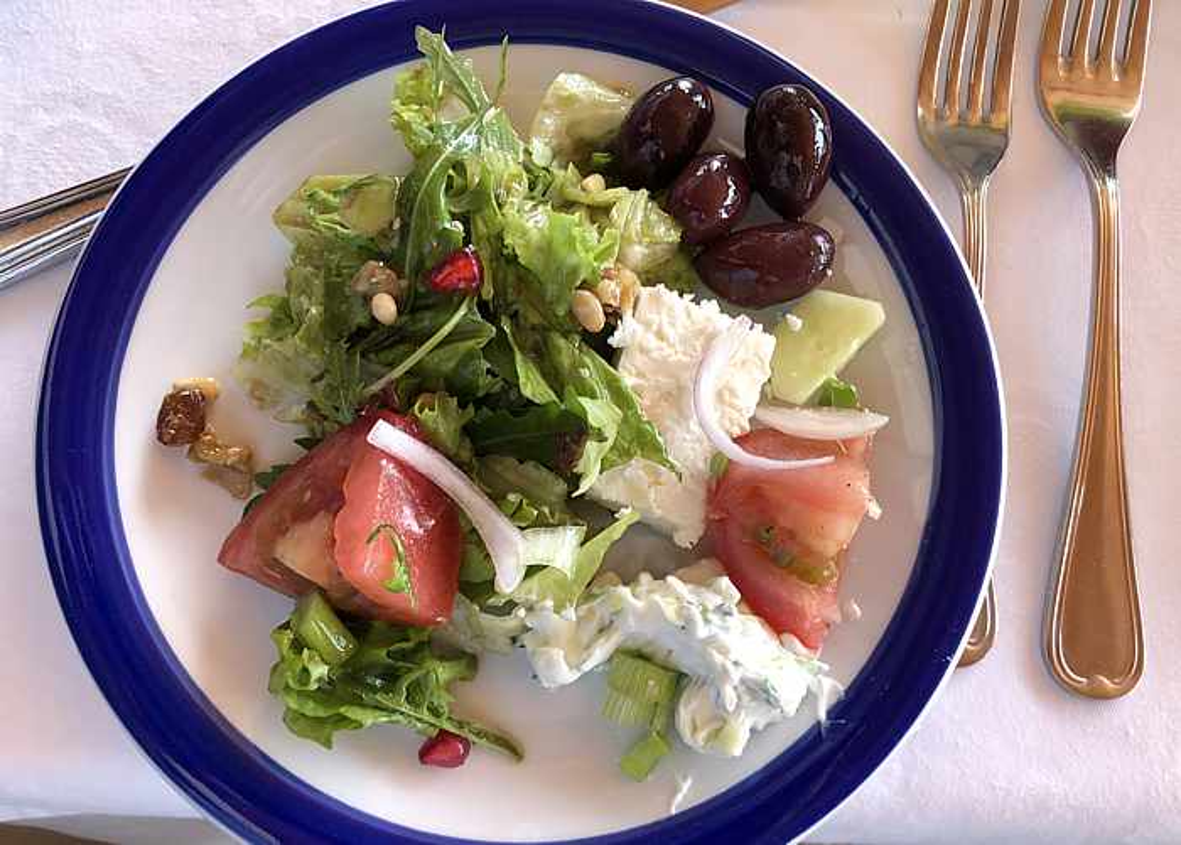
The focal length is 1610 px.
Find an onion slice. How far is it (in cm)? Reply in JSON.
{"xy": [463, 496], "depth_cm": 41.1}
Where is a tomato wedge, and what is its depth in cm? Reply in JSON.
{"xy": [345, 527], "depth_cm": 39.6}
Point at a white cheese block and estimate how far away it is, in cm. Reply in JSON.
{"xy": [668, 403], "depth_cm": 43.0}
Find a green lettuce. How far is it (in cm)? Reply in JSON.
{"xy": [373, 685], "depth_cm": 40.6}
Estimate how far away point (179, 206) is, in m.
0.42
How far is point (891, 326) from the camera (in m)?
0.43
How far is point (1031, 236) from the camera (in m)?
0.46
